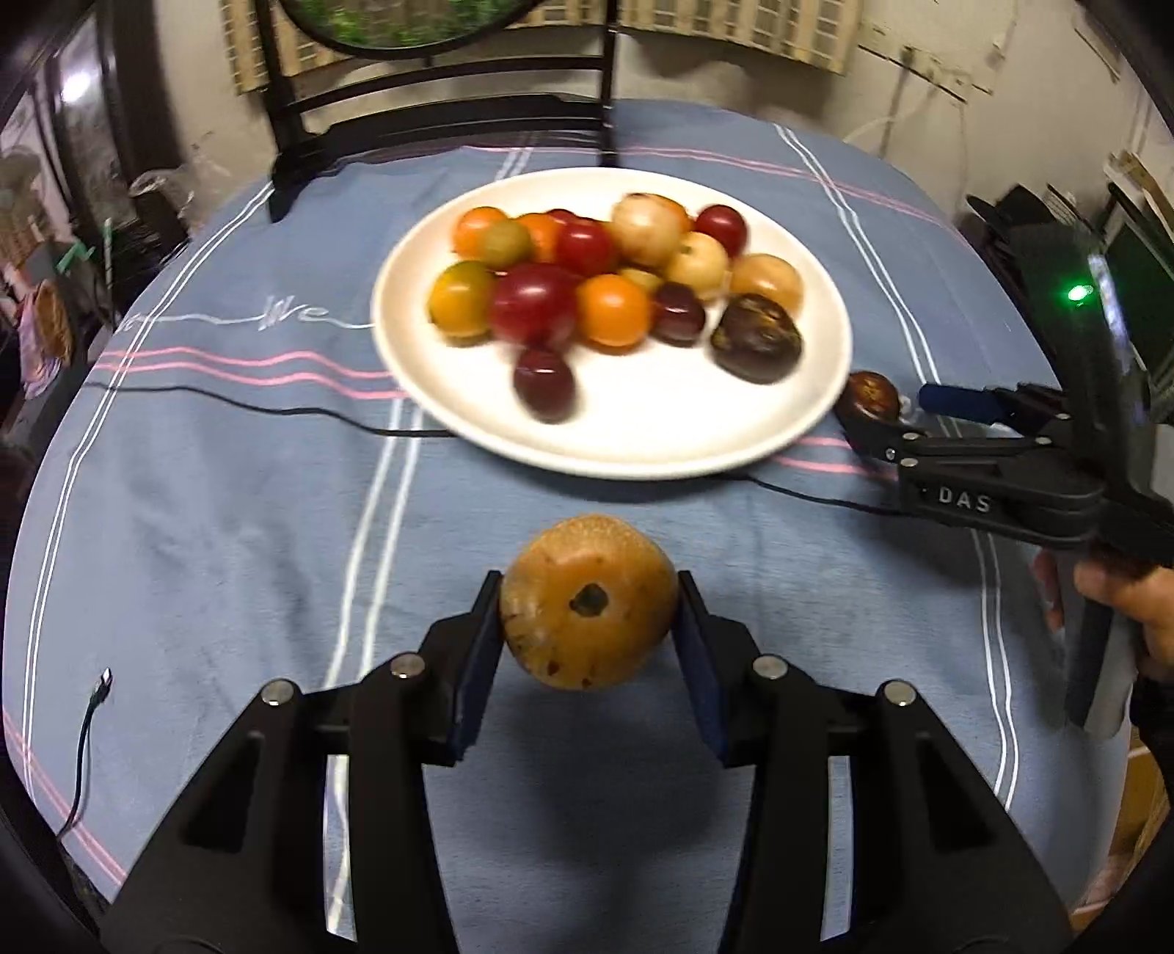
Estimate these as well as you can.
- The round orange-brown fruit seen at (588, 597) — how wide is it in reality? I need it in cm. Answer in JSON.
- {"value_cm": 4.1}
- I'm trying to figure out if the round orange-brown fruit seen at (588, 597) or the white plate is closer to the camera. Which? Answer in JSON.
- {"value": "round orange-brown fruit"}
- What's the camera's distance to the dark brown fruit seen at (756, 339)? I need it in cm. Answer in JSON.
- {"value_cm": 19.7}
